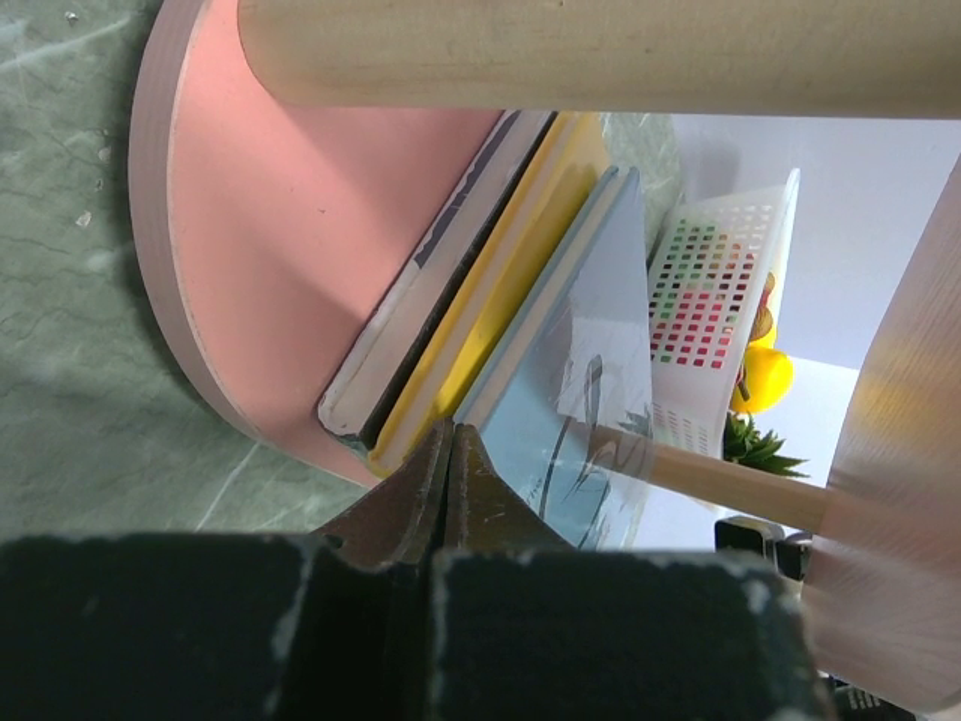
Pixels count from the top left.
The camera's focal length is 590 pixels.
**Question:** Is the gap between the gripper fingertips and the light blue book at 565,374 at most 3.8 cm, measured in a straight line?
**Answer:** No.

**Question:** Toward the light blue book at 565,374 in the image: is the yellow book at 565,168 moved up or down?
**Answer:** Down.

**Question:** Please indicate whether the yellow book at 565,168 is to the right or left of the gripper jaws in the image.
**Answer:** Right.

